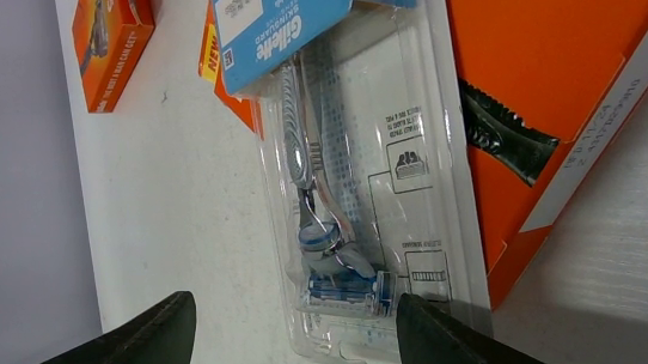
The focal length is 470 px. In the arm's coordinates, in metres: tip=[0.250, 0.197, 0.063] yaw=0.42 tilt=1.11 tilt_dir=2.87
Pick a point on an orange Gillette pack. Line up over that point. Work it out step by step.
Orange Gillette pack: pixel (114, 24)
Where the gripper would land: (348, 279)
Offset right in the image ≈ -0.309 m
Offset up in the image ≈ 0.124 m
Image right, in the arm's axes = (cos(yaw), sin(yaw)) = (cos(0.42), sin(0.42)) = (0.913, 0.408)
Image up, in the arm's axes = (-sin(yaw), cos(yaw)) = (-0.408, 0.913)
Move = offset right × image right + offset up × image up = -0.309 × (0.913, 0.408) + 0.124 × (-0.408, 0.913) = (-0.333, -0.013) m
Goal = tip + move = (0.250, 0.197) + (-0.333, -0.013) = (-0.083, 0.184) m
Length of the move = √((-0.333)² + (-0.013)²) = 0.333 m
Lined up already (within 0.02 m)? 0.333 ≥ 0.02, so no
